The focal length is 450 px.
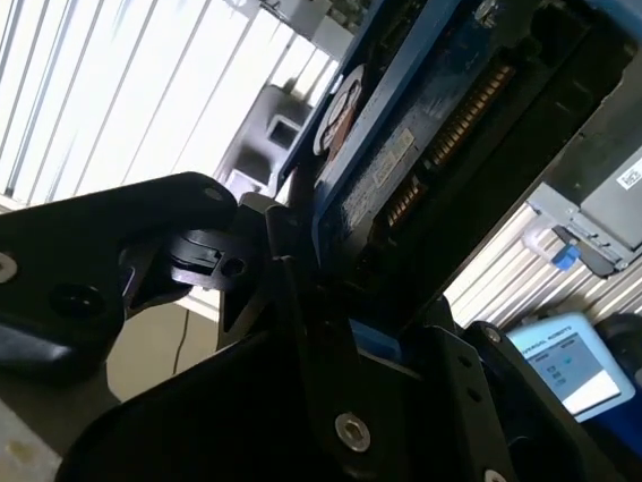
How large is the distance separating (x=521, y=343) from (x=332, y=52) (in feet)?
1.501

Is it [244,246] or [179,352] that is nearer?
[244,246]

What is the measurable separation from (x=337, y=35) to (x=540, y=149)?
7.94 inches

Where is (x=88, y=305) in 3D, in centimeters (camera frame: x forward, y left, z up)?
(6.6, 3.4, -0.9)

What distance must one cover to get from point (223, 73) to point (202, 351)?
34.7cm

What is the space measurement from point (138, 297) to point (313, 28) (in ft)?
0.702

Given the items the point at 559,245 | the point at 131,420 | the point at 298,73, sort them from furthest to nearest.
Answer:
the point at 298,73 → the point at 559,245 → the point at 131,420

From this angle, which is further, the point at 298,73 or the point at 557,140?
the point at 298,73

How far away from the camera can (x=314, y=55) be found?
423 mm

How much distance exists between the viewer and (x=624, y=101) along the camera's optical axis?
332 millimetres

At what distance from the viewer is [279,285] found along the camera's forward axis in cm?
9.0

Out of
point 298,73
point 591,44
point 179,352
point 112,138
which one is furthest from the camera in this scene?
point 179,352

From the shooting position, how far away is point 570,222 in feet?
1.063

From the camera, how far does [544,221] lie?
0.355 metres

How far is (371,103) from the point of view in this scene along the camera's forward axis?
0.399 feet

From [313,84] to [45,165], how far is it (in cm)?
29.9

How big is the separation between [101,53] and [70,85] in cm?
4.7

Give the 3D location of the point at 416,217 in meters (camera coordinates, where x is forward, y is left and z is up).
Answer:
(0.097, -0.021, 0.005)

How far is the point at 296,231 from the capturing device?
0.364 ft

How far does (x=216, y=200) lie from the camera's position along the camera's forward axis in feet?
0.337

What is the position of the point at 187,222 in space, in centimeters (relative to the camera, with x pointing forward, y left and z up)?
(9.3, 2.8, 0.4)

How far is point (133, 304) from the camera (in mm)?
90
